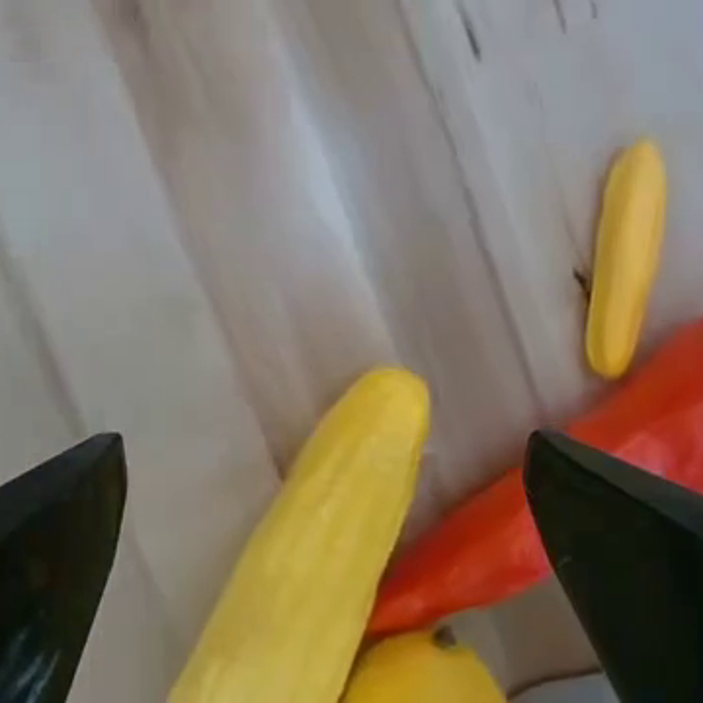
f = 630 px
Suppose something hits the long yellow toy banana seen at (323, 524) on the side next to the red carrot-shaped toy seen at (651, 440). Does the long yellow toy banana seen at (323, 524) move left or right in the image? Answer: left
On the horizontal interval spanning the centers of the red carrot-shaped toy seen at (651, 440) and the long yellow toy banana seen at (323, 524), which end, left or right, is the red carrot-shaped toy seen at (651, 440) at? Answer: right
